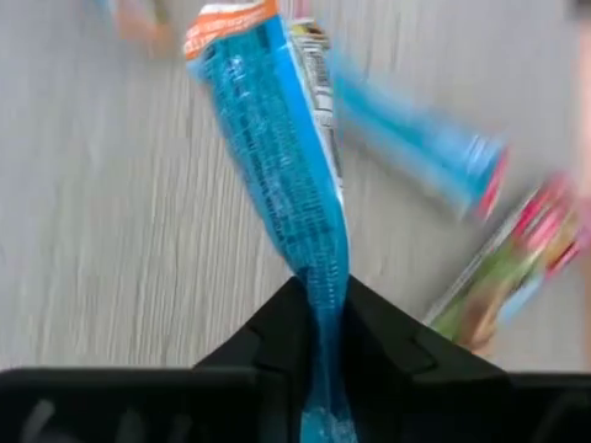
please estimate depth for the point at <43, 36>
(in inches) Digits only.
7.1

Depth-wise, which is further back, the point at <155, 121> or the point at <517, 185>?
point at <517, 185>

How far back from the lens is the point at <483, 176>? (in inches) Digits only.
8.0

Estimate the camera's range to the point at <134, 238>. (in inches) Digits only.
7.1

